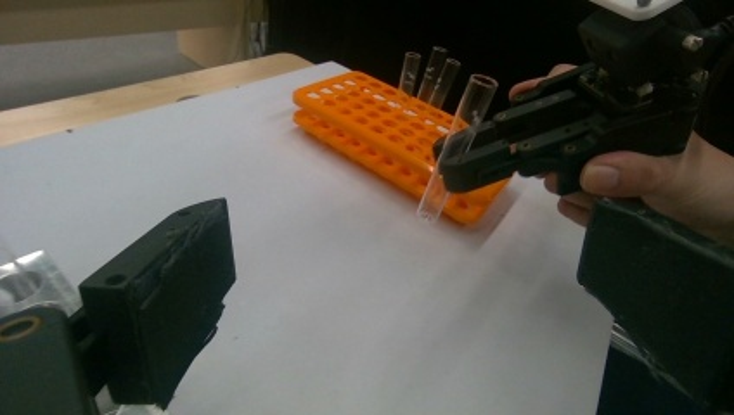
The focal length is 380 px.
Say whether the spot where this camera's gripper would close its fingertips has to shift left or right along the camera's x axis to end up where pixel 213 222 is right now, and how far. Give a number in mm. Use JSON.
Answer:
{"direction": "left", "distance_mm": 44}

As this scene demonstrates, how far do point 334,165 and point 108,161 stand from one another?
211mm

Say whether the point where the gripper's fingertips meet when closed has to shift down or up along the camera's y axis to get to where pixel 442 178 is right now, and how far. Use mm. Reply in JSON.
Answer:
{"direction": "up", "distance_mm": 23}

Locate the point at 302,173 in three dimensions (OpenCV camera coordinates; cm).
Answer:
(-6.3, -3.3, 38.0)

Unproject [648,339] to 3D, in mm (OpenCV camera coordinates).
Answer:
(56, 27, 74)

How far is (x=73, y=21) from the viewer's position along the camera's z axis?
1223 mm

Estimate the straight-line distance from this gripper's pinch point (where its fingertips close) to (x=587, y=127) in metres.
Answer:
0.149

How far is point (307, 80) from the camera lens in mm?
554

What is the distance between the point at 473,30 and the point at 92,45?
6.220ft

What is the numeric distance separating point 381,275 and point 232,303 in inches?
4.46

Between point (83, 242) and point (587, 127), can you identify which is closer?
point (587, 127)

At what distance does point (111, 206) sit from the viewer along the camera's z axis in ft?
0.977

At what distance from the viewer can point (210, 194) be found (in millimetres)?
332

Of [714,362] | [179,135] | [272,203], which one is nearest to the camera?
[714,362]

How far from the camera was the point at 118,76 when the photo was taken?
5.526 feet

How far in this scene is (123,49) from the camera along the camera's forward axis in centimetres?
190.4

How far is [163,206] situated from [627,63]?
1.078 ft

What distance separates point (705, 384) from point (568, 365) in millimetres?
241

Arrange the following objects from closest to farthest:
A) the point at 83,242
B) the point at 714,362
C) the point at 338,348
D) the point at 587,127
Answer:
the point at 714,362
the point at 587,127
the point at 338,348
the point at 83,242

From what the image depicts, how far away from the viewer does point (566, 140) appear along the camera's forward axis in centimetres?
20.0

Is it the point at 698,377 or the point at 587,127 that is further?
the point at 587,127

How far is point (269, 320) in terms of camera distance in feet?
0.824

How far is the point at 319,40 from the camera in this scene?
1352mm

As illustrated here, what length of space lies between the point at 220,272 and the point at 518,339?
25.8cm

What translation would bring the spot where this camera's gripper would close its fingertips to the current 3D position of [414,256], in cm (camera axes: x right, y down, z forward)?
(3.2, 3.7, 21.2)

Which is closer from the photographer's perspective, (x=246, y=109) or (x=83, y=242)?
(x=83, y=242)

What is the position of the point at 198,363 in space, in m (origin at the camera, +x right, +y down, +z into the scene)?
(-0.099, 0.094, 0.221)
